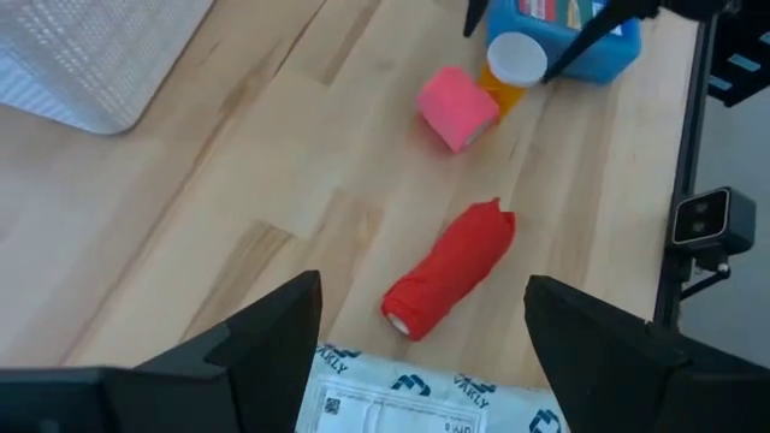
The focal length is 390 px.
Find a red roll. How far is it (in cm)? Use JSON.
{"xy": [424, 295], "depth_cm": 28.7}
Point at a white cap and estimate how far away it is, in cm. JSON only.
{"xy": [517, 58], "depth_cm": 30.9}
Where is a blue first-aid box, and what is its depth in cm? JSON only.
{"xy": [549, 19], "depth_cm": 35.6}
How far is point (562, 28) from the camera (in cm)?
35.6
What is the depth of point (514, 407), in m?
0.240
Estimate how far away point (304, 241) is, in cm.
31.2
